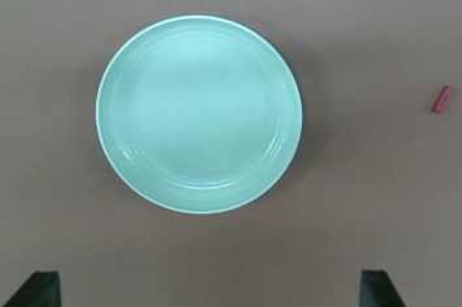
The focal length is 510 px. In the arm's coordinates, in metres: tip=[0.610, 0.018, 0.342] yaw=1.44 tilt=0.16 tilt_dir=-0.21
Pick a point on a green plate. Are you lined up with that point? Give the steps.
Green plate: pixel (116, 150)
Where the gripper would land: (237, 68)
Gap right in the picture ≈ -0.121 m
Gap up in the picture ≈ -0.077 m
Picture right, in the arm's axes = (cos(yaw), sin(yaw)) = (cos(1.44), sin(1.44)) = (0.130, 0.991)
Picture up, in the arm's axes = (-sin(yaw), cos(yaw)) = (-0.991, 0.130)
Move = gap right × picture right + gap up × picture up = -0.121 × (0.130, 0.991) + (-0.077) × (-0.991, 0.130) = (0.061, -0.130) m
Target = tip + move = (0.610, 0.018) + (0.061, -0.130) = (0.671, -0.112) m
Length of the move = √(0.061² + (-0.130)²) = 0.144 m
Lined up (within 0.02 m)? 0.144 ≥ 0.02, so no
